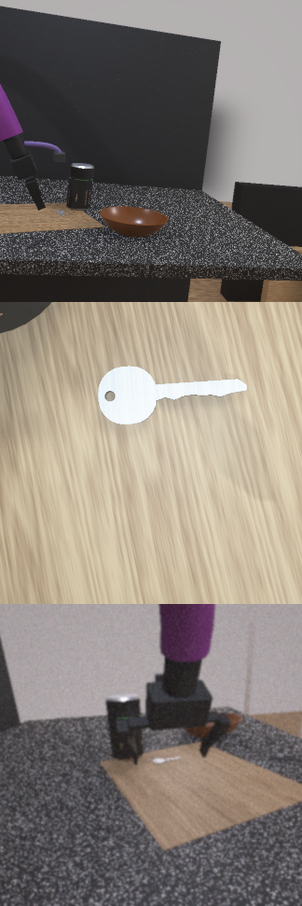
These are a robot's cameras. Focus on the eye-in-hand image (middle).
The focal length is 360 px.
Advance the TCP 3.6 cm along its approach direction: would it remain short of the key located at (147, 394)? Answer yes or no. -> yes
